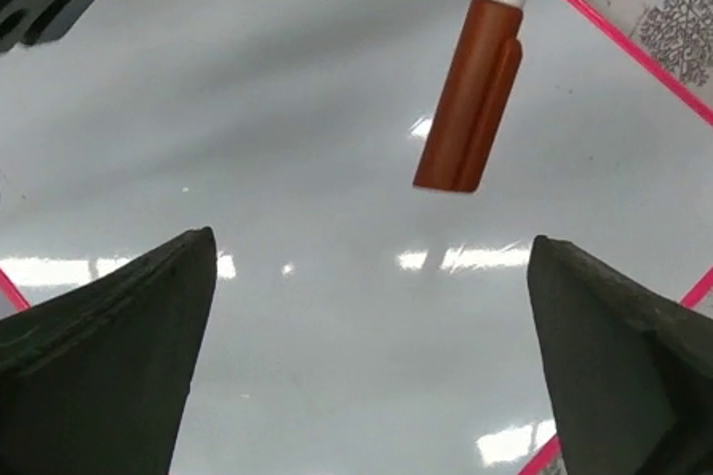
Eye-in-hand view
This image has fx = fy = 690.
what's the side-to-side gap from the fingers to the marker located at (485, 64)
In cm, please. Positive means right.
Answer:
2.3
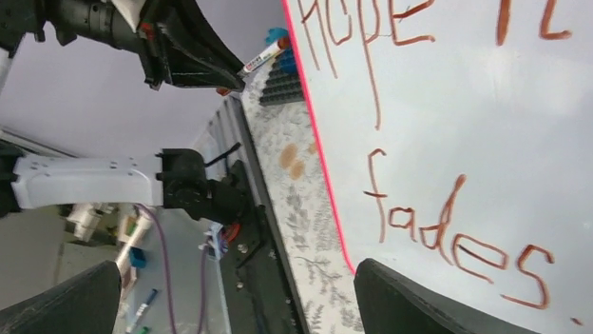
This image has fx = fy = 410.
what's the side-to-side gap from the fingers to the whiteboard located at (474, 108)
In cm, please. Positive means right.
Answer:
11.3
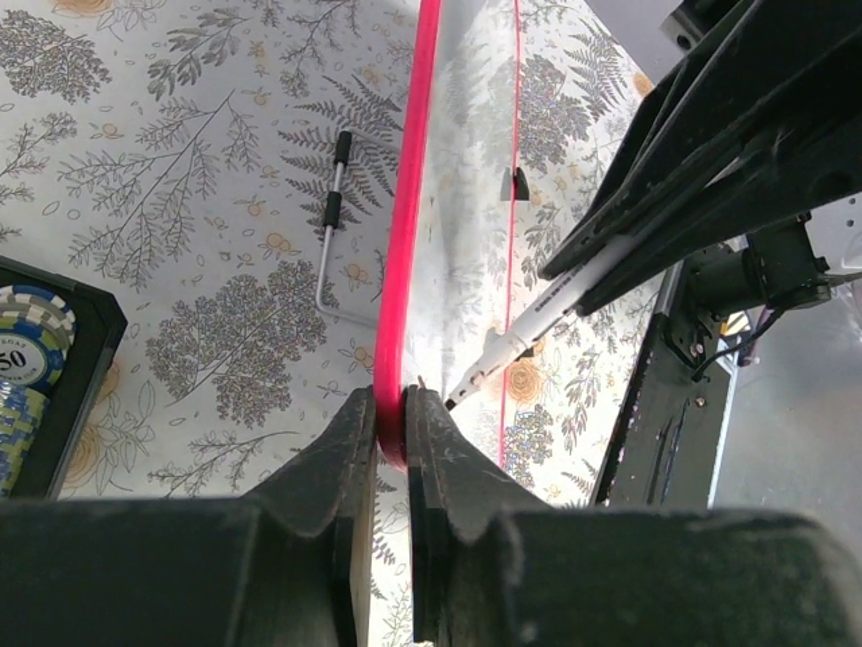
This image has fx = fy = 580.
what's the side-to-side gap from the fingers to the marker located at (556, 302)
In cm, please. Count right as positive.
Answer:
5.0
